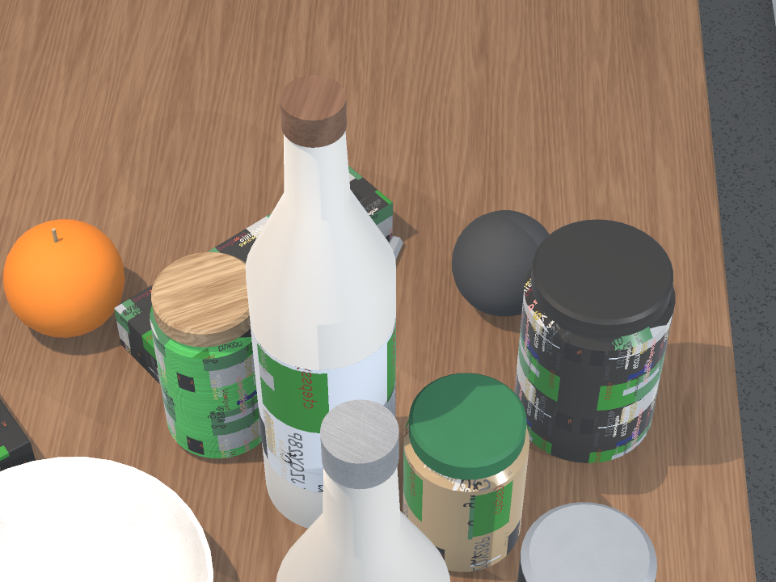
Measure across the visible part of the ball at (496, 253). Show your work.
Actual span ≈ 6.4 cm
Opposite edges: (478, 308), (511, 210)
Apparent span = √((511 - 478)² + (308 - 210)²) = 103 px
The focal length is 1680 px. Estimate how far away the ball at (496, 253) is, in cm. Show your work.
Distance = focal length · actual span / apparent span = 1680 · 6.4 / 103 = 104.4 cm
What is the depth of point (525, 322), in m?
0.940
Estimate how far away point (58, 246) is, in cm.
101.3
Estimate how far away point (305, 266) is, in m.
0.808
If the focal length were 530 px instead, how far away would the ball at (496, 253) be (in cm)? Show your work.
Distance = focal length · actual span / apparent span = 530 · 6.4 / 103 = 32.9 cm
